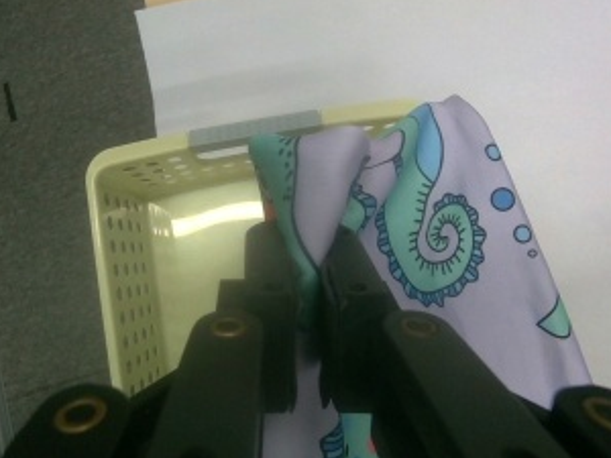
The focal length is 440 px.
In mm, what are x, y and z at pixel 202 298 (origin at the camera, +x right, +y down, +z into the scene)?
(-78, 53, 330)

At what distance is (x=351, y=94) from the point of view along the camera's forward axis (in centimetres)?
34.7

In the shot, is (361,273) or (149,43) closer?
(361,273)

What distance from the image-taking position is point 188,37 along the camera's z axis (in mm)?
341

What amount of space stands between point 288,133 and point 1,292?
982 millimetres

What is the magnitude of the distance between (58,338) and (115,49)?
67.7cm

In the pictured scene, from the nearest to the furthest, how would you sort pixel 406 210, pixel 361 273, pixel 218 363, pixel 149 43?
pixel 218 363 → pixel 361 273 → pixel 406 210 → pixel 149 43

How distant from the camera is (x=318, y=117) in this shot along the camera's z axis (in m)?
0.260

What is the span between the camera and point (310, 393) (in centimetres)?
9.5

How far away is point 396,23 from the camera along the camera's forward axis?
351 millimetres

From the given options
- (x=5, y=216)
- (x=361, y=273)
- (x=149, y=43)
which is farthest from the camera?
(x=5, y=216)

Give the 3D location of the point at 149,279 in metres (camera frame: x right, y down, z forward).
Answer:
(-0.115, 0.038, 0.315)

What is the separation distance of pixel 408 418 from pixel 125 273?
24.7 cm

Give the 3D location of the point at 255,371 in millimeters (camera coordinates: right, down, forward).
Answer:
(-7, 20, 62)

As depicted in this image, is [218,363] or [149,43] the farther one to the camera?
[149,43]

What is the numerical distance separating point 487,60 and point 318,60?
128mm

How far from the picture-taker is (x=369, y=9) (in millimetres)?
351

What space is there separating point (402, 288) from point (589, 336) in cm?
28.2

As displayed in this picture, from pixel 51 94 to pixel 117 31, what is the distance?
212 millimetres

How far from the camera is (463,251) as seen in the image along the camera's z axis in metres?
0.145

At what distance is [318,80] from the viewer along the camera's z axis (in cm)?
34.6

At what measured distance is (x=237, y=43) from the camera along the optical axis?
13.53 inches

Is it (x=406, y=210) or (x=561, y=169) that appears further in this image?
(x=561, y=169)
